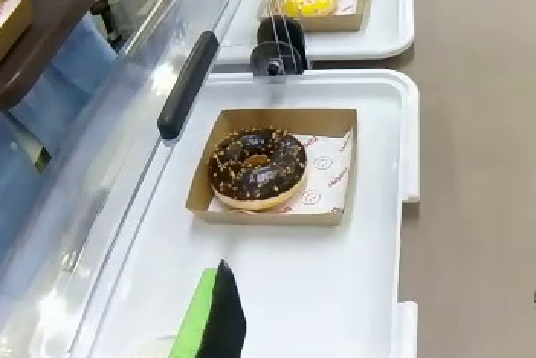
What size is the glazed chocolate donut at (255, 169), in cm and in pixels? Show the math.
Real size ≈ 8.9 cm
Opposite edges: (208, 169), (304, 169)
Apparent size = 304 - 208 = 96 px
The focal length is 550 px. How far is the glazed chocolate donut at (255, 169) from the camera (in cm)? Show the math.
Distance = focal length * real size / apparent size = 550 * 8.9 / 96 = 51.0 cm
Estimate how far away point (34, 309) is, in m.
0.27
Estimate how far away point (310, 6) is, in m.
0.71
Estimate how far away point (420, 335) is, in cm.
39.2
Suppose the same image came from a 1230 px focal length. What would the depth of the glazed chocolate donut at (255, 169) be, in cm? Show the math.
Distance = focal length * real size / apparent size = 1230 * 8.9 / 96 = 114.0 cm
